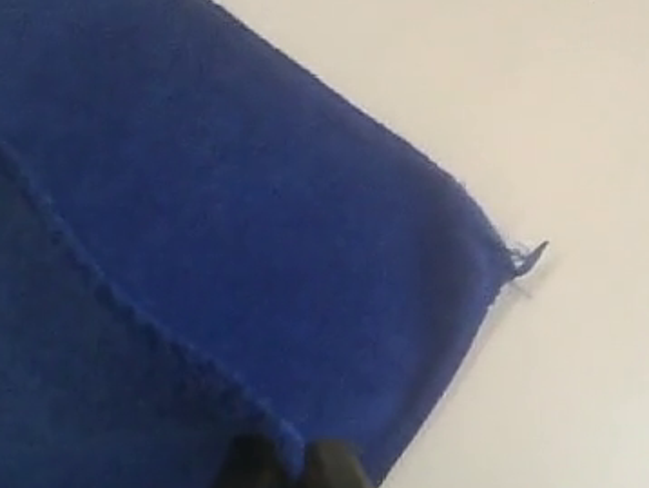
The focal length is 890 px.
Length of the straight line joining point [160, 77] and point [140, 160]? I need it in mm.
39
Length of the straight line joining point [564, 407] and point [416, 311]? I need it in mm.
74
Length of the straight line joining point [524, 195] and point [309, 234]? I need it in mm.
107
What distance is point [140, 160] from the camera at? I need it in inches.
14
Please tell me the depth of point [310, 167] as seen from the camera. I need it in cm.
37
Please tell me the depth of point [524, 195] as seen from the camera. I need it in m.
0.41
